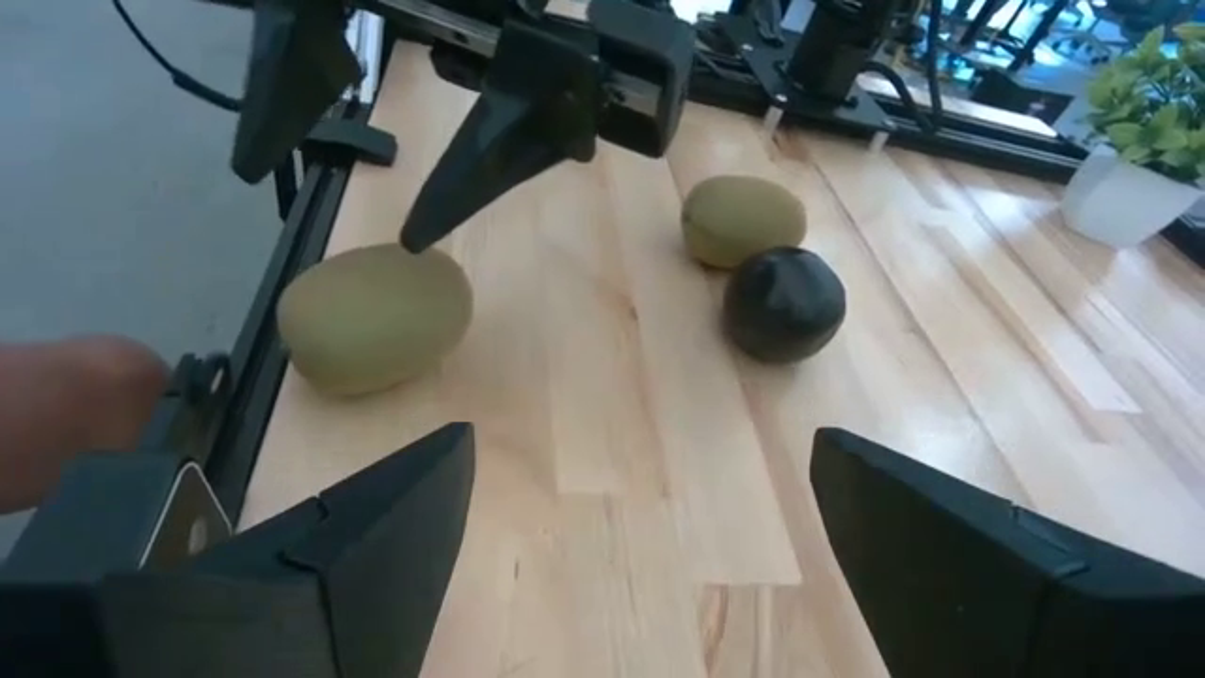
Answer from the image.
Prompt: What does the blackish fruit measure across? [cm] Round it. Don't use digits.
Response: Six centimetres.

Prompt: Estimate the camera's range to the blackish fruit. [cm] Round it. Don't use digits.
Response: Twenty-eight centimetres.

